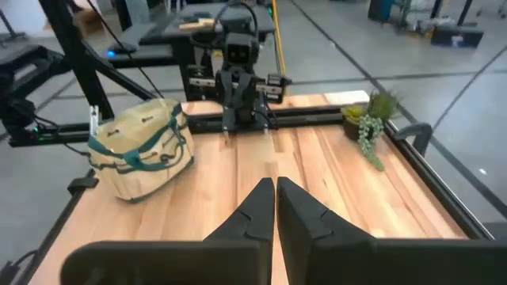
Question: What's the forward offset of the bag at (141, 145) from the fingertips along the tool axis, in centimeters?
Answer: about 32.1 cm

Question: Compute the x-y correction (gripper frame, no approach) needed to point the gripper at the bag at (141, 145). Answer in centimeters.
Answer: 20.3 cm to the left / 10.4 cm down

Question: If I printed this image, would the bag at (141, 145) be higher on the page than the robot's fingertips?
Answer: yes

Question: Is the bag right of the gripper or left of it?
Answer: left

